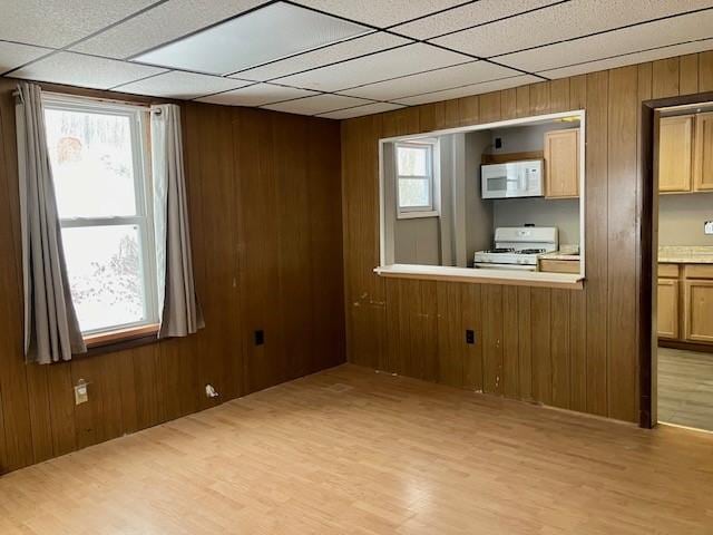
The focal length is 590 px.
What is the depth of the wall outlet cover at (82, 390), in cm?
370.5
